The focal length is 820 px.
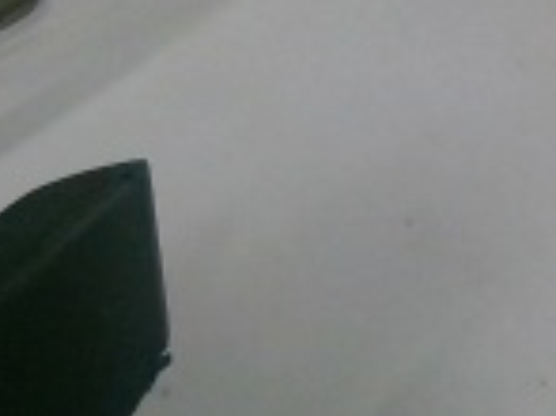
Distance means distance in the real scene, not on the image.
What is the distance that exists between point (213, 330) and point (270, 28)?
0.077 metres

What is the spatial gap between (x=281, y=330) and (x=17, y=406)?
0.080 metres

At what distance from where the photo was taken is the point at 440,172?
6.55 inches

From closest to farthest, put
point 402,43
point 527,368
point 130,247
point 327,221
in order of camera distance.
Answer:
1. point 130,247
2. point 527,368
3. point 327,221
4. point 402,43

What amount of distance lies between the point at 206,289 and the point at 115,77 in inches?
2.30

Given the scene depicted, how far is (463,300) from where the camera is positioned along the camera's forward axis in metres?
0.149

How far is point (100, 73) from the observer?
190mm

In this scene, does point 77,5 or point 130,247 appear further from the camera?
point 77,5

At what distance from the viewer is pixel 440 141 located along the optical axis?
0.171m

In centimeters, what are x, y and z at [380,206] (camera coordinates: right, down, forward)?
(2.0, 0.0, 16.3)

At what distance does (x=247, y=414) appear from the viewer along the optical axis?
14.2 centimetres

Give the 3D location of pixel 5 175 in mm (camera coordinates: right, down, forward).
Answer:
(-51, -7, 175)

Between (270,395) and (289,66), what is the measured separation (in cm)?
7.7

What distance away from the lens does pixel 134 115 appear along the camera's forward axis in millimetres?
182

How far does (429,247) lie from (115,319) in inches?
3.27

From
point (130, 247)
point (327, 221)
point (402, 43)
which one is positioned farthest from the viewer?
point (402, 43)

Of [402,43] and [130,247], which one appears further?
[402,43]

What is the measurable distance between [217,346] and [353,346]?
23mm

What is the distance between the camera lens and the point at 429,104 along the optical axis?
0.582 ft

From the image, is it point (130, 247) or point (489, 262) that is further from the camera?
point (489, 262)

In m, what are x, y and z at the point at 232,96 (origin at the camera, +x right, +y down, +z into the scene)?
(-0.009, -0.024, 0.183)

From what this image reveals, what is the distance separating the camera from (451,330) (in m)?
0.146

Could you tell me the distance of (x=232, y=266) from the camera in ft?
0.519
